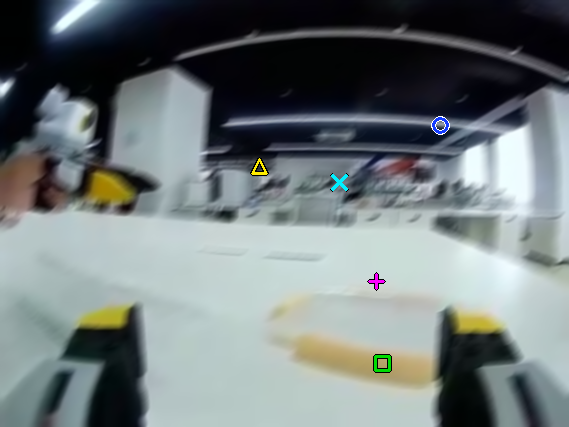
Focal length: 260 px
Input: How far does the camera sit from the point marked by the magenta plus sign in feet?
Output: 1.3
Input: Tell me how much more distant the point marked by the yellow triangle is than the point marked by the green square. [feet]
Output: 17.0
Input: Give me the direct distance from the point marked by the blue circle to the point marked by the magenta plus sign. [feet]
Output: 17.9
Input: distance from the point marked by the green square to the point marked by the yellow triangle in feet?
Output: 17.5
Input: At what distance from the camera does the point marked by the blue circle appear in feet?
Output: 14.7
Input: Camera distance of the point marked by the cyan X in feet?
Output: 16.8
